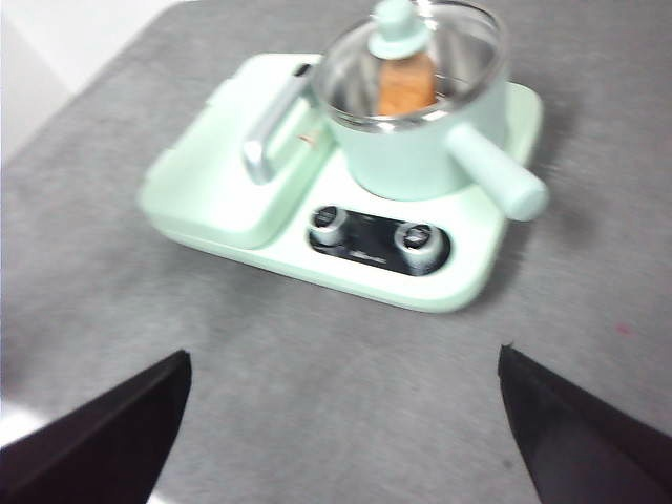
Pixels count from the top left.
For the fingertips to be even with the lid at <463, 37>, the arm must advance 0.338 metres.
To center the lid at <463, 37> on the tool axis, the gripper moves 0.101 metres right and 0.095 metres up.
